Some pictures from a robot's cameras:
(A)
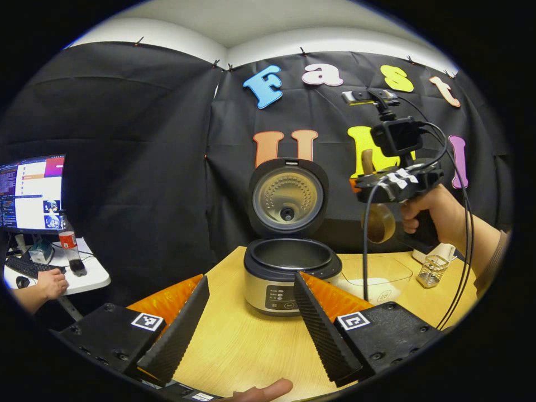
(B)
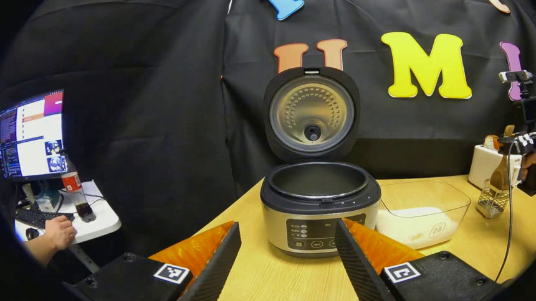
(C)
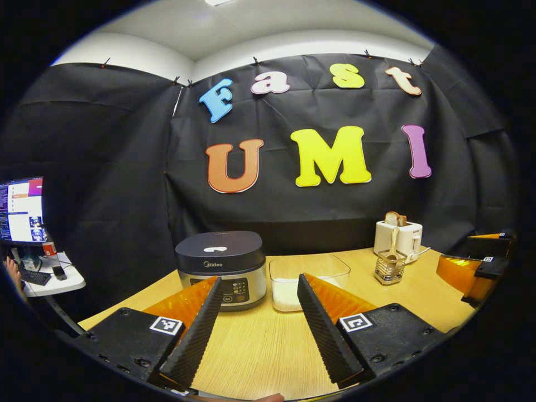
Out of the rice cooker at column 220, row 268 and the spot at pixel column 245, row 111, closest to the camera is the rice cooker at column 220, row 268.
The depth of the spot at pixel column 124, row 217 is 69 centimeters.
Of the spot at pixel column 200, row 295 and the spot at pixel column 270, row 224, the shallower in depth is the spot at pixel column 200, row 295.
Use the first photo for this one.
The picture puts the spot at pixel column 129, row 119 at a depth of 55 centimeters.
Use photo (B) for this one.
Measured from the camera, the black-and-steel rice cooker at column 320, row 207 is 26 centimeters away.
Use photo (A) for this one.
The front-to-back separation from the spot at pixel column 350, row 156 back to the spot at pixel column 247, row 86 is 17 centimeters.
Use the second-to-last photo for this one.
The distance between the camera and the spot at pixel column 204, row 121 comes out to 87 centimeters.
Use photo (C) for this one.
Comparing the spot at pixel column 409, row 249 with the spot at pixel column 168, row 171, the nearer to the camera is the spot at pixel column 409, row 249.
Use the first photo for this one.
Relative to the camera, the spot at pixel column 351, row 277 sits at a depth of 49 centimeters.
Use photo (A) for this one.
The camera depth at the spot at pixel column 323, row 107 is 71 centimeters.
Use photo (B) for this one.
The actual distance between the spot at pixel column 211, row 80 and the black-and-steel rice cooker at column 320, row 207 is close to 83 centimeters.
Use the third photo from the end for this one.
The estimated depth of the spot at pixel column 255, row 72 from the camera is 82 centimeters.
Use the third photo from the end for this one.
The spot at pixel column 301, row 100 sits 75 centimeters from the camera.
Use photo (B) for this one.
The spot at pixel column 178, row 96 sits 79 centimeters from the camera.
